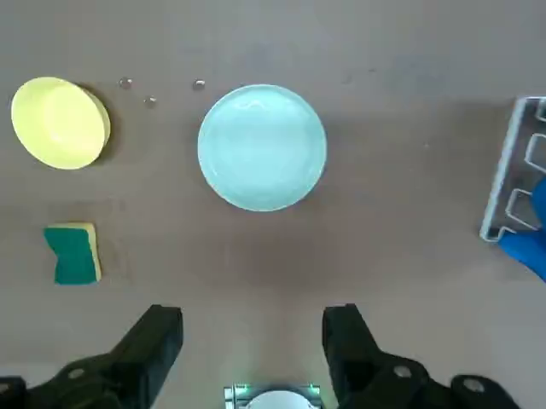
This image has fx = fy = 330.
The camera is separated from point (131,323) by 0.607 m.
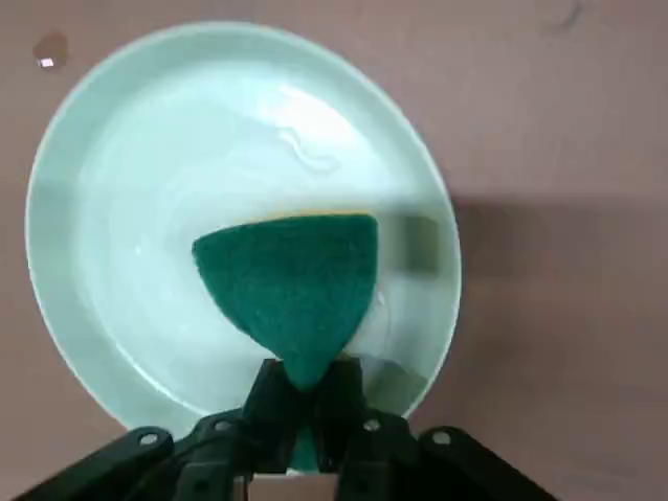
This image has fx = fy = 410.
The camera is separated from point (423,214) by 0.147 m.
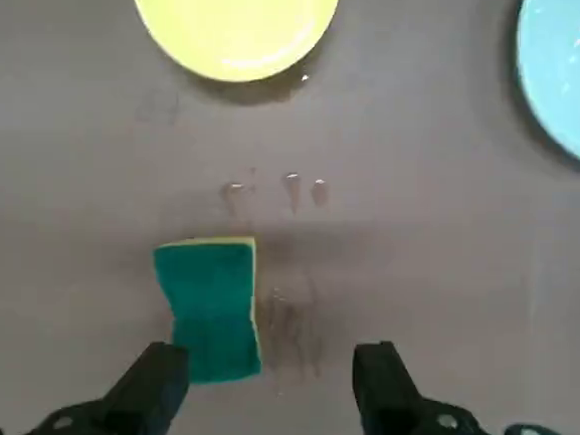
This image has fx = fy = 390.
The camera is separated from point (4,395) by 0.310 m.
